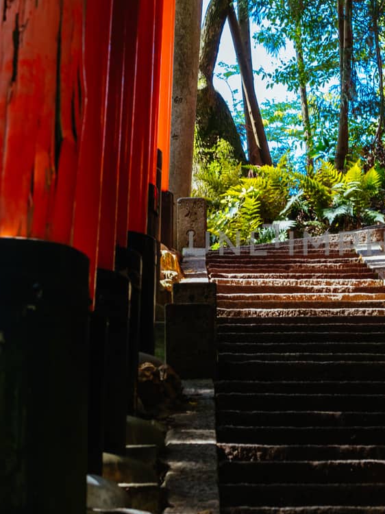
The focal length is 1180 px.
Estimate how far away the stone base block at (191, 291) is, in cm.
890.6
